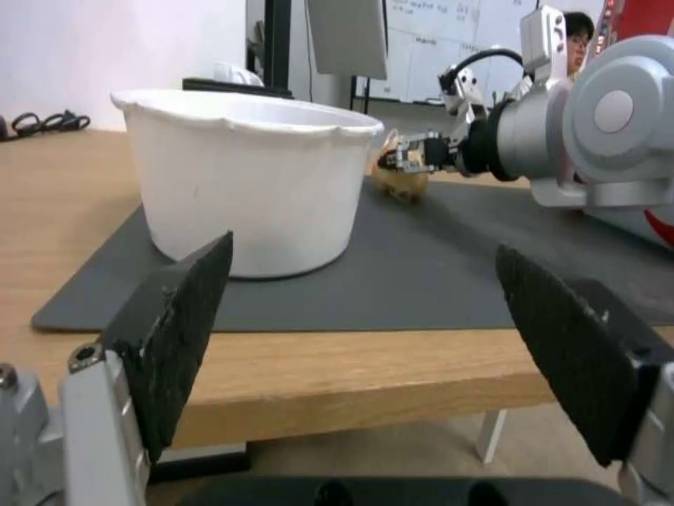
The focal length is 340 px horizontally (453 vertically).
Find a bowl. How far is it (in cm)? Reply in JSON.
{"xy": [246, 176], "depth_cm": 24.0}
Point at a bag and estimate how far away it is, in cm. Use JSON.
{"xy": [401, 182], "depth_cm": 49.5}
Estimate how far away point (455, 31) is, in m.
2.859
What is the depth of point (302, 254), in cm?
29.4
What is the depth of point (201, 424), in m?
0.194
